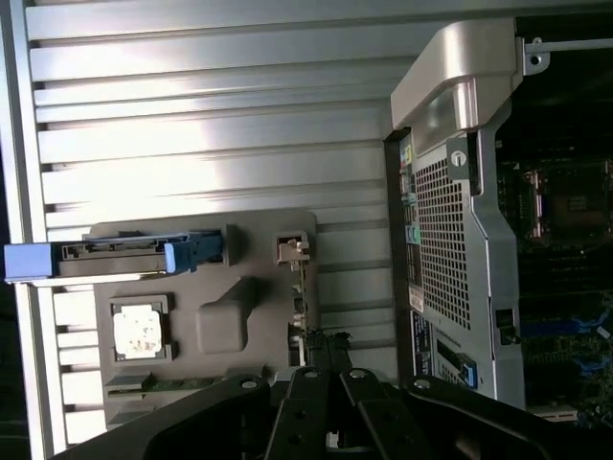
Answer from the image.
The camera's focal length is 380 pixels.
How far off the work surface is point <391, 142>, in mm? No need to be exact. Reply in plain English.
Measured up from the work surface, point <391, 142> is at 17 millimetres.
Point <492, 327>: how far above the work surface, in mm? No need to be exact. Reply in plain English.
Measured up from the work surface, point <492, 327> is at 163 millimetres.
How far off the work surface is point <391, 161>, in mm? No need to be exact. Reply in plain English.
Point <391, 161> is 16 millimetres above the work surface.
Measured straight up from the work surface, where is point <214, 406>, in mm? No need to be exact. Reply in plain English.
Measured up from the work surface, point <214, 406> is at 277 millimetres.
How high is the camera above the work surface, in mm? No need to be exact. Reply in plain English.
The camera is 367 millimetres above the work surface.
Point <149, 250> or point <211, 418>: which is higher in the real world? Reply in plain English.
Of point <149, 250> and point <211, 418>, point <211, 418> is higher.
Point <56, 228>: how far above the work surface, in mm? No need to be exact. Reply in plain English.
Relative to the work surface, the height of point <56, 228> is 0 millimetres.
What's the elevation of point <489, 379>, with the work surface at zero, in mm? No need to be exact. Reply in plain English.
Point <489, 379> is 158 millimetres above the work surface.
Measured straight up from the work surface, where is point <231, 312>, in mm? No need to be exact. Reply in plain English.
Measured up from the work surface, point <231, 312> is at 144 millimetres.
